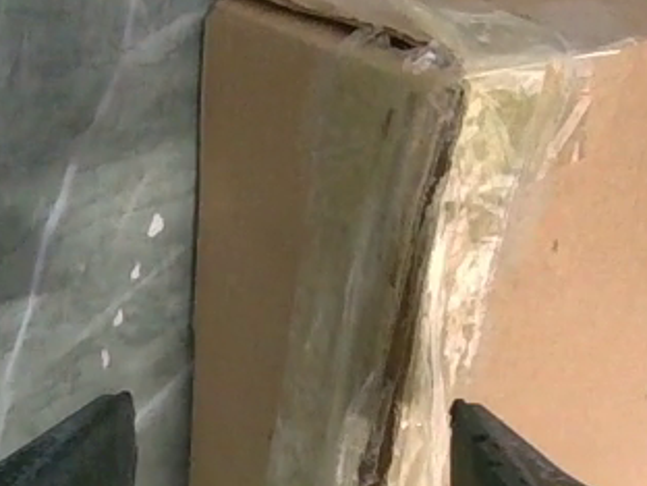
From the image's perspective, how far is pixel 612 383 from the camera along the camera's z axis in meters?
0.221

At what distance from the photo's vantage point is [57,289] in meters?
0.171

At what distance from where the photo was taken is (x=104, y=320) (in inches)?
7.19

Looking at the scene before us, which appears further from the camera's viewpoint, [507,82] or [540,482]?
[507,82]

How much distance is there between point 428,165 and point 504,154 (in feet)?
0.055

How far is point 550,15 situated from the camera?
0.172 metres

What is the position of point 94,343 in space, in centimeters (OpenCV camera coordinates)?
(-4.7, 2.1, 18.2)

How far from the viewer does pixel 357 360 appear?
150 millimetres

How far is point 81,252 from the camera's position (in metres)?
0.172

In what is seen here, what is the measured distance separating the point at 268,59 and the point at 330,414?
2.47 inches

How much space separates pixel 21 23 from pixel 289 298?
6.4 centimetres

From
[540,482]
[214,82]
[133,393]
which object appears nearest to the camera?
[540,482]

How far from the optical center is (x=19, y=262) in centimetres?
16.3

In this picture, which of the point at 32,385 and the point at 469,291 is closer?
the point at 469,291

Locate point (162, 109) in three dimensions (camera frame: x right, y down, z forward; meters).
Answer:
(-0.031, -0.025, 0.174)

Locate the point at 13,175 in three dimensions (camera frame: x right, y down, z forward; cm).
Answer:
(-5.4, -1.1, 15.7)

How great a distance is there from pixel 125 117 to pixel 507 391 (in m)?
0.092

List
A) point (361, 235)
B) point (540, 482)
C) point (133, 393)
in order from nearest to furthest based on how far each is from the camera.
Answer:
1. point (540, 482)
2. point (361, 235)
3. point (133, 393)

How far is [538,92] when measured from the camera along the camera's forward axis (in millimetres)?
144

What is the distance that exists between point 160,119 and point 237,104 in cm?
1.8

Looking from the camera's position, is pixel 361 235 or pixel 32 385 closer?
pixel 361 235

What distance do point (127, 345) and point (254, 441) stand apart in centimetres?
3.4

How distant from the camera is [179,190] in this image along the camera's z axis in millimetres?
184
